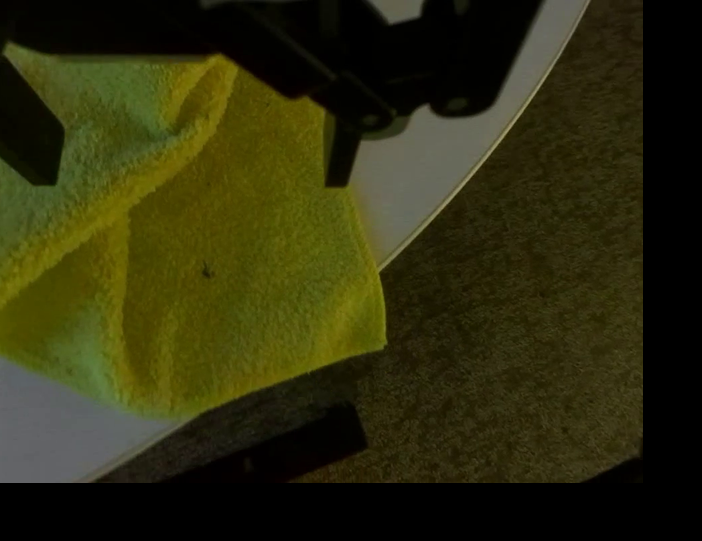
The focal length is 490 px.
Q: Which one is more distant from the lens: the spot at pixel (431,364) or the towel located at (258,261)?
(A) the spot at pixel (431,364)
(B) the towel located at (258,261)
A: (A)
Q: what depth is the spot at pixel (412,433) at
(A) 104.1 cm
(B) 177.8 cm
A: (A)
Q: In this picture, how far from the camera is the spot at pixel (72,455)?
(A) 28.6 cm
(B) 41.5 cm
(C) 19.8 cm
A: (C)
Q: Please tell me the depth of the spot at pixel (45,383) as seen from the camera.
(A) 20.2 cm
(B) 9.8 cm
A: (A)
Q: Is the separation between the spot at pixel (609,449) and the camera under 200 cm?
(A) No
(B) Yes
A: (B)
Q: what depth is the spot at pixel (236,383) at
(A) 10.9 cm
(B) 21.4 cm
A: (B)
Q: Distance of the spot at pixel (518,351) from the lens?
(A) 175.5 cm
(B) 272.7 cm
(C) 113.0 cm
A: (C)
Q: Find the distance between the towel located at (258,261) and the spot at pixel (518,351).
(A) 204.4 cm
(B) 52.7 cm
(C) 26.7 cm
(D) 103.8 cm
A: (D)
